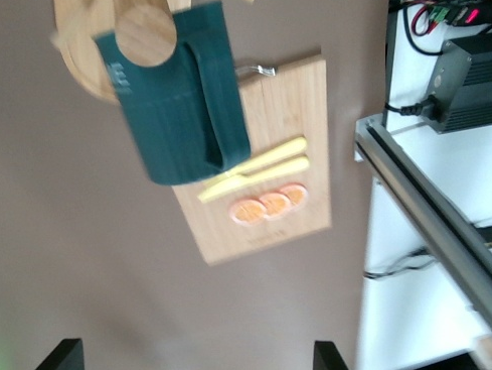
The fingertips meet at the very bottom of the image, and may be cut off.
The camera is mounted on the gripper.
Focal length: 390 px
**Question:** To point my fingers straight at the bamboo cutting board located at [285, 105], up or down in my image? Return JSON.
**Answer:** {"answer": "up"}

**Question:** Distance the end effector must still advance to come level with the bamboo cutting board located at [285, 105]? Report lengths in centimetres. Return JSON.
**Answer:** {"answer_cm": 36.5}

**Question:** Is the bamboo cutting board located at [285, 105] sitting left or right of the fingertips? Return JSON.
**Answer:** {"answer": "right"}

